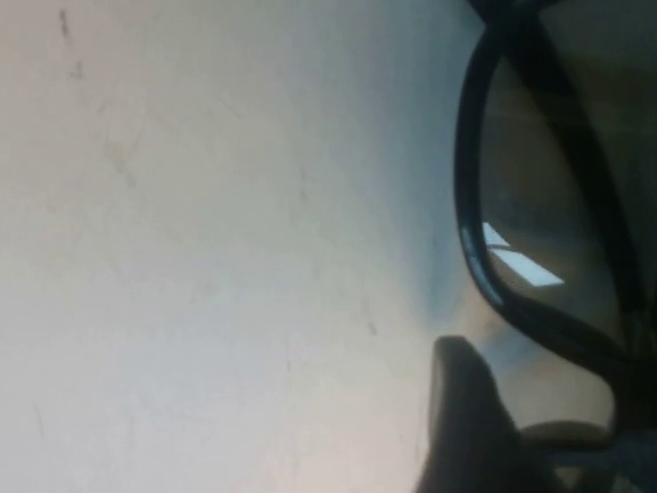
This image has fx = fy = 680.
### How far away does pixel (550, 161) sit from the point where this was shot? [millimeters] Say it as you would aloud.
One hundred twenty-three millimetres.

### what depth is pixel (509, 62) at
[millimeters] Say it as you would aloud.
One hundred nineteen millimetres.

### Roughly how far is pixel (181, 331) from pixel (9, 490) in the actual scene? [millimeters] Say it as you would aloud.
Fifty-seven millimetres.

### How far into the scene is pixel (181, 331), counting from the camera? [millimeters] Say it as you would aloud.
One hundred forty-two millimetres.

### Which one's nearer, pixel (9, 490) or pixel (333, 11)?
Pixel (333, 11).

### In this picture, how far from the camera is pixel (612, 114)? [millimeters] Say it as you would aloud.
One hundred twenty millimetres.

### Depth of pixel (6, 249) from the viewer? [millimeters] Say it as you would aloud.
One hundred thirty-eight millimetres.

